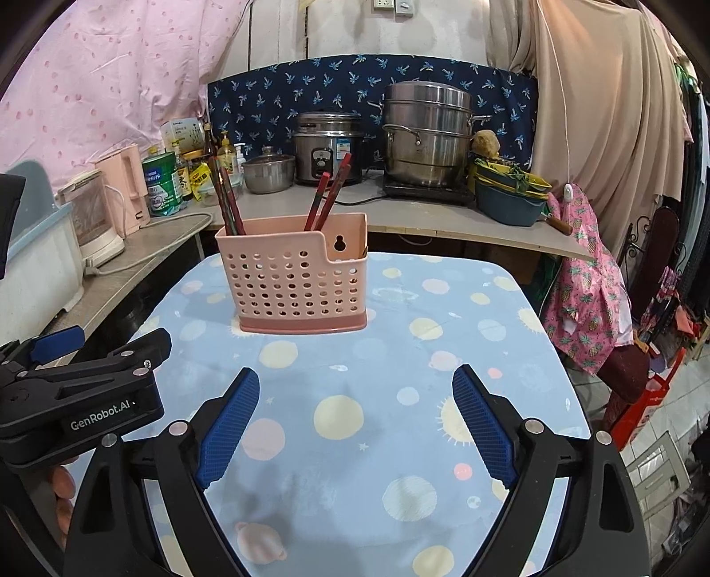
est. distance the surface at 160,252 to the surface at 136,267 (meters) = 0.06
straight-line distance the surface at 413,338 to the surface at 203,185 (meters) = 0.82
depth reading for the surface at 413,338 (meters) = 0.36
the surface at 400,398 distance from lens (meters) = 0.29
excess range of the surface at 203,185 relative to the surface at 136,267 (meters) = 0.34
